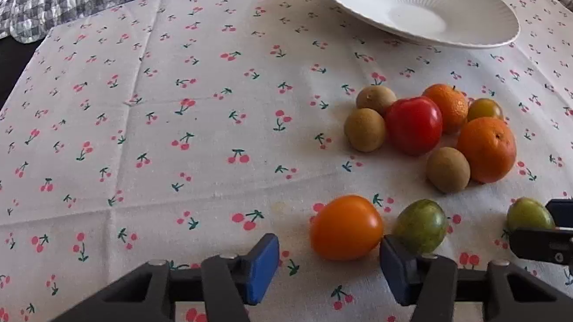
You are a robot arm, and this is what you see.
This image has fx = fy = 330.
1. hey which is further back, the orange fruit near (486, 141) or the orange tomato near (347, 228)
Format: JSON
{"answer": "orange fruit"}
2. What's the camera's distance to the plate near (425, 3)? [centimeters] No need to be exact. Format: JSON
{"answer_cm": 34}
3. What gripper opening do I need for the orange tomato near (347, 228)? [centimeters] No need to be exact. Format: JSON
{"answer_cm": 4}
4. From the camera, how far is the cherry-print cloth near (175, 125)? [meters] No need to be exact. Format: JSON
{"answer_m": 0.22}
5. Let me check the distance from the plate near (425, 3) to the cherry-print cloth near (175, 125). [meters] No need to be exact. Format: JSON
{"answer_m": 0.31}
